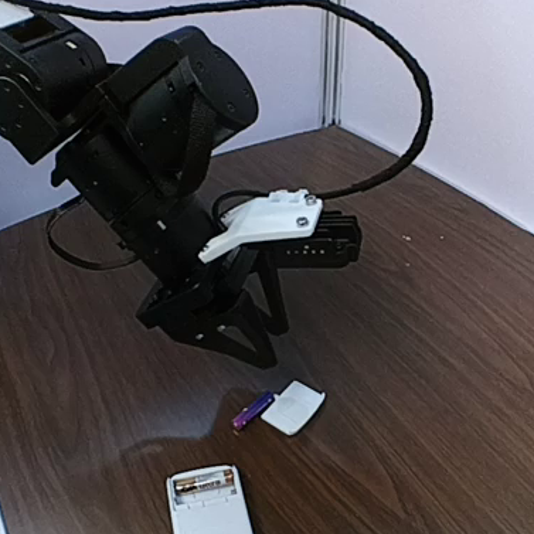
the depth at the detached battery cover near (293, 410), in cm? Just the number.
39.9
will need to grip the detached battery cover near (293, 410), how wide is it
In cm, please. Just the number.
3.3
